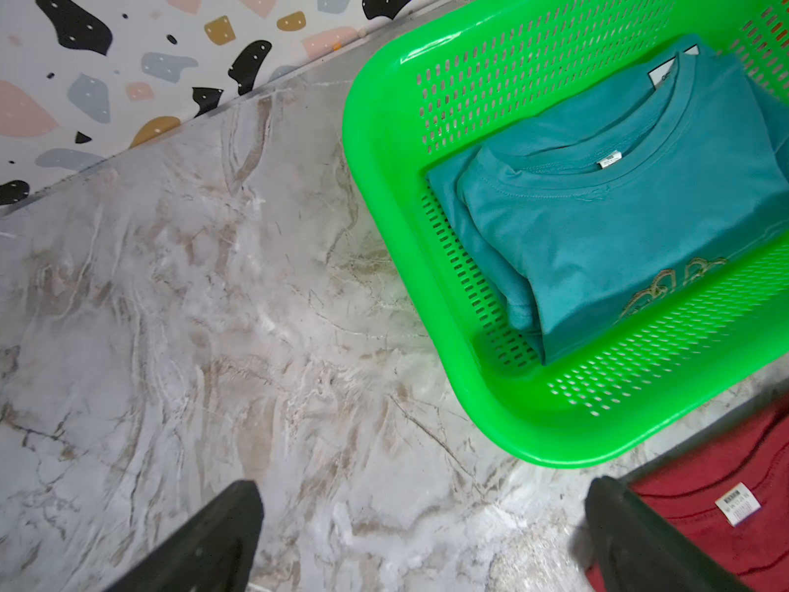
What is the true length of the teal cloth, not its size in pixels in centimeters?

28.2

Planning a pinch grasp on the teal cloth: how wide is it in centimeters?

17.5

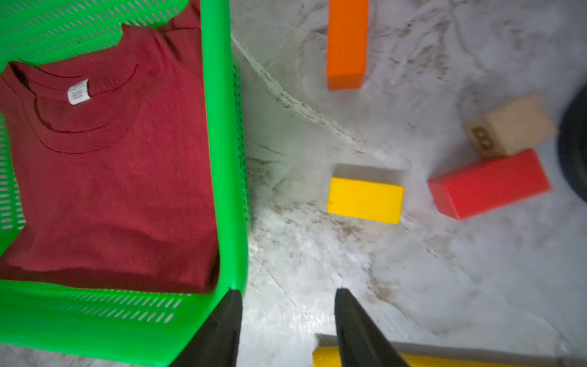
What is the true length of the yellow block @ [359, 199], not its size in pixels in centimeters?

5.8

